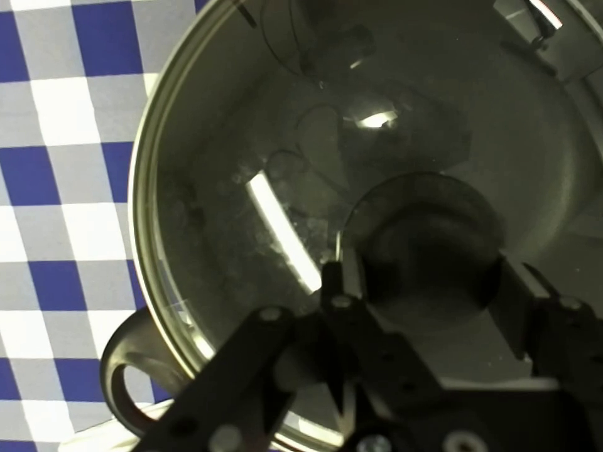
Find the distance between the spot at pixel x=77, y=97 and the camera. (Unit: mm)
About 322 millimeters.
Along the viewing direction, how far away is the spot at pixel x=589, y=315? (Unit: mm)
About 116 millimeters.
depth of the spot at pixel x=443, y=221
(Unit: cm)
About 14.9 centimeters.
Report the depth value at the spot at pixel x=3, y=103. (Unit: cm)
About 33.4 centimeters.
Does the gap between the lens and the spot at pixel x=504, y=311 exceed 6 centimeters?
Yes.
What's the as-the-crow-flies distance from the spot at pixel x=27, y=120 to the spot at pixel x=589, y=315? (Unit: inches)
About 14.0 inches.
